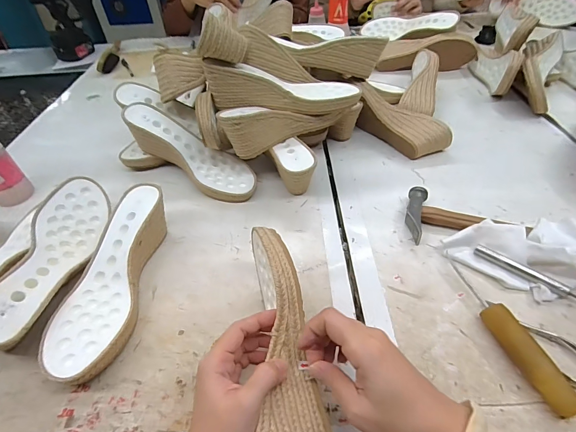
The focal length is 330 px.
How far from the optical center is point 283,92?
516 millimetres

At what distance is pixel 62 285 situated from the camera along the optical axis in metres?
0.397

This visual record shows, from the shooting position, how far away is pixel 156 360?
0.353 m

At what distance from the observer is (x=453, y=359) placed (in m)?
0.339

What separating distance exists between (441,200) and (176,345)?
0.410 meters

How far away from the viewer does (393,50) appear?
83.0 centimetres

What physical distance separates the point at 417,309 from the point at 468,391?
9.1 centimetres

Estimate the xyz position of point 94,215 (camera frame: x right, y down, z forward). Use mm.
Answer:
(-270, -1, 469)

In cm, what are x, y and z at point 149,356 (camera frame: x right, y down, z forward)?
(-14.8, 15.0, 35.7)

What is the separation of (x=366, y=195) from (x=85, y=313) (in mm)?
407

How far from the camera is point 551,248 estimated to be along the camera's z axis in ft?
1.244

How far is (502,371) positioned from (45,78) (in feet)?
4.243

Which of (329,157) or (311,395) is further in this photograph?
(329,157)

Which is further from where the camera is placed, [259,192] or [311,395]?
[259,192]

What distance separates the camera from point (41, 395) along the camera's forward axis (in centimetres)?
33.4

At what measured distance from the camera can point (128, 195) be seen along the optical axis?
45.0cm

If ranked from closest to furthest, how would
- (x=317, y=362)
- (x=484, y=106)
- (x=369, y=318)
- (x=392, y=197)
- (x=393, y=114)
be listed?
(x=317, y=362)
(x=369, y=318)
(x=392, y=197)
(x=393, y=114)
(x=484, y=106)

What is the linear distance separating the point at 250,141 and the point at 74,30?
967mm

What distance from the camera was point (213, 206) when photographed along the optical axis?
52.3 centimetres

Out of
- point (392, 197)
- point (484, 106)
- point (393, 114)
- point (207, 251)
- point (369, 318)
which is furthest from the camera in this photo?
point (484, 106)

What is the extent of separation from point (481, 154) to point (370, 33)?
0.505 meters

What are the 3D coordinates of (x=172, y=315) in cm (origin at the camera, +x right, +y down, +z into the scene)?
(-13.5, 11.6, 38.9)

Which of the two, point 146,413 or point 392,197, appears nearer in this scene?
point 146,413
